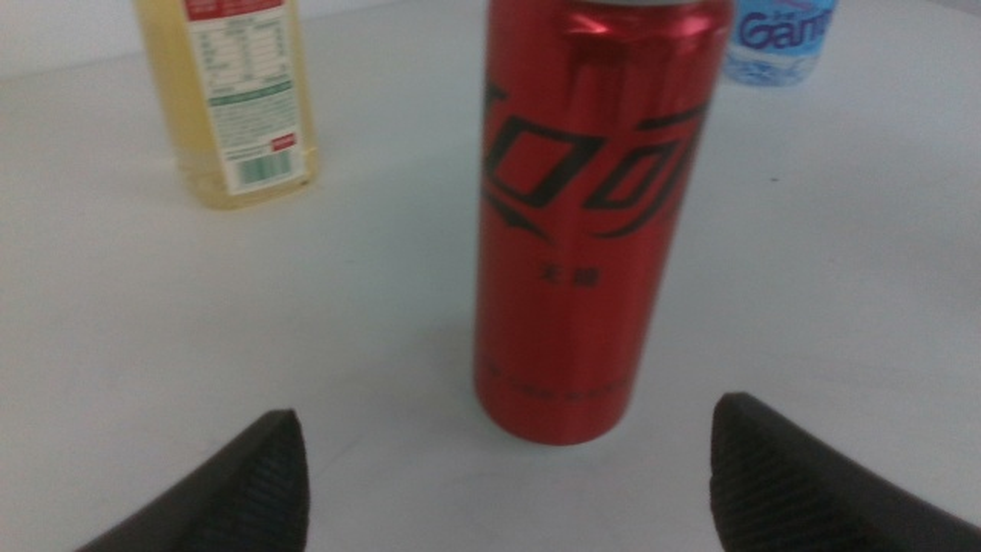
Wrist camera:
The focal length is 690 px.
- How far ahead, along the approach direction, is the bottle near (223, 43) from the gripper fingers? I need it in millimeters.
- Close to 198 millimeters.
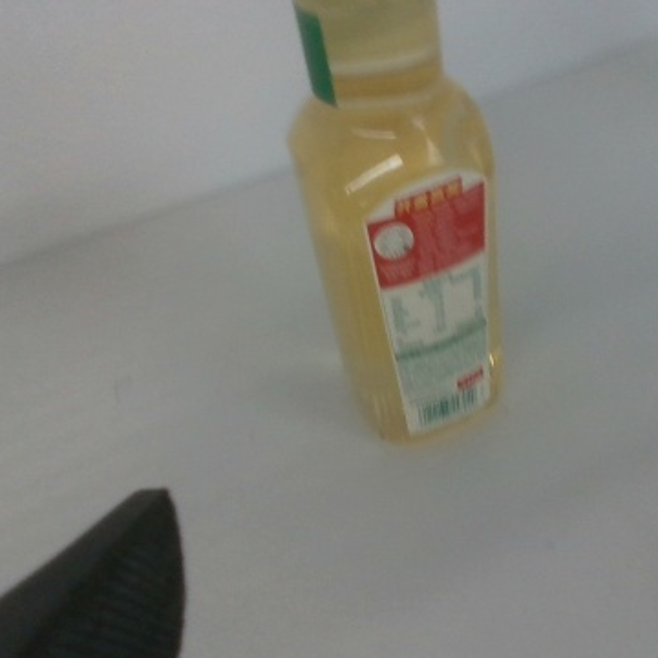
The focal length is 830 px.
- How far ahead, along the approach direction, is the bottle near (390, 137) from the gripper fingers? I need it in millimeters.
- Close to 151 millimeters.
